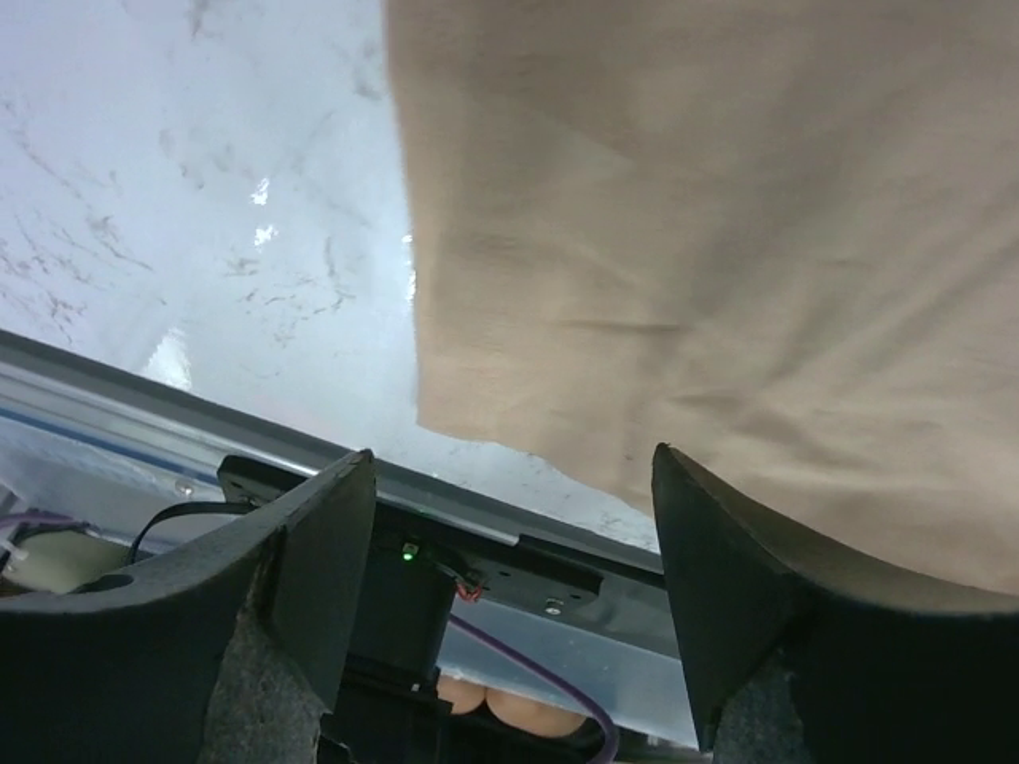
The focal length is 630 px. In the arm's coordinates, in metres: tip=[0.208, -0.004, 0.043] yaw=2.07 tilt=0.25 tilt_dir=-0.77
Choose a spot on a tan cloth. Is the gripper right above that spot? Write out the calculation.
Tan cloth: at (717, 226)
Going straight down, the gripper lands at: (543, 349)
Offset right in the image ≈ 0.034 m
Offset up in the image ≈ 0.051 m
Image right, in the arm's axes = (cos(yaw), sin(yaw)) = (cos(2.07), sin(2.07)) = (-0.479, 0.878)
Image up, in the arm's axes = (-sin(yaw), cos(yaw)) = (-0.878, -0.479)
Move = offset right · image right + offset up · image up = 0.034 · (-0.479, 0.878) + 0.051 · (-0.878, -0.479) = (-0.061, 0.005) m
New position = tip + move = (0.208, -0.004) + (-0.061, 0.005) = (0.147, 0.001) m
Length of the move = √((-0.061)² + 0.005²) = 0.061 m
Lined up (within 0.02 m)? 0.061 ≥ 0.02, so no
